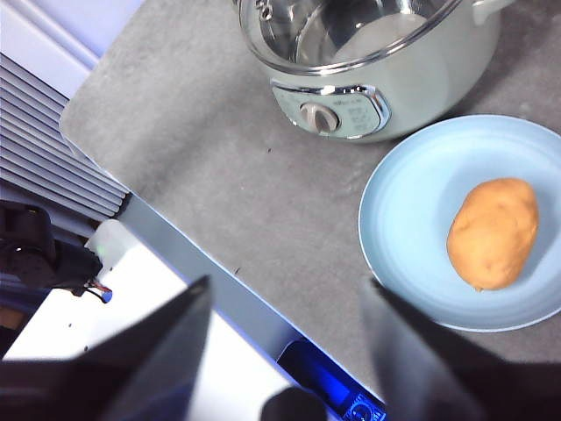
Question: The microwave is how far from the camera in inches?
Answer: microwave not visible

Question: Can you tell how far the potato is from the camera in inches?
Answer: ~12.0 inches

